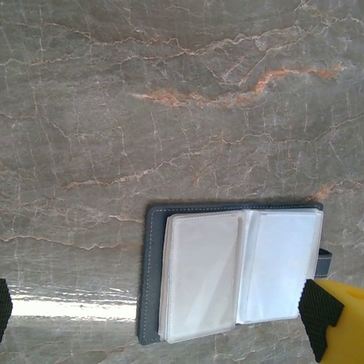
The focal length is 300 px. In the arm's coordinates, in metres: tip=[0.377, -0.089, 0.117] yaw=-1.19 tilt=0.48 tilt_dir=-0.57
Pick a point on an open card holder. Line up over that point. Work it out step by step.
Open card holder: at (231, 273)
Going straight down, the gripper lands at: (91, 210)
Gap right in the picture ~ 0.099 m
Gap up in the picture ~ -0.057 m
Picture right, in the arm's axes = (cos(yaw), sin(yaw)) = (cos(-1.19), sin(-1.19)) = (0.372, -0.928)
Picture up, in the arm's axes = (-sin(yaw), cos(yaw)) = (0.928, 0.372)
Move = gap right * picture right + gap up * picture up = 0.099 * (0.372, -0.928) + (-0.057) * (0.928, 0.372) = (-0.016, -0.113) m
Target = tip + move = (0.377, -0.089) + (-0.016, -0.113) = (0.361, -0.202) m
Length of the move = sqrt((-0.016)**2 + (-0.113)**2) = 0.114 m
Already lined up (within 0.02 m)? 0.114 >= 0.02, so no
